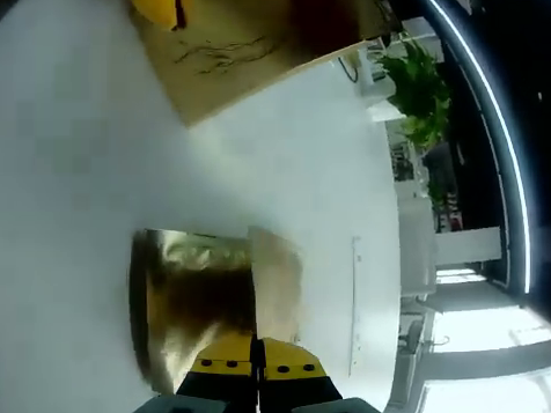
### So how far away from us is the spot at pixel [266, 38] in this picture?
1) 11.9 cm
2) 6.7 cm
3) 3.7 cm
1)

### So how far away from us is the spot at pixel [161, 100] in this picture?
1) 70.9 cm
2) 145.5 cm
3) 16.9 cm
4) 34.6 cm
3)

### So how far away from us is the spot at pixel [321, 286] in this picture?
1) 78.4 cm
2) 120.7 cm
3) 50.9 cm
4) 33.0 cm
4)

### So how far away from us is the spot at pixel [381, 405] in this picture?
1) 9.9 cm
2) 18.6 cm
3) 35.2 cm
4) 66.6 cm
4)

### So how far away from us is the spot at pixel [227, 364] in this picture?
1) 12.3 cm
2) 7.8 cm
2)

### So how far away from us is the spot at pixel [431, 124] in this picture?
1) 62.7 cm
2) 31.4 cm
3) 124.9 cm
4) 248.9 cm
1)

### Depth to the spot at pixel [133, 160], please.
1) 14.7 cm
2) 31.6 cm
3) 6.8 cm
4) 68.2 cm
1)

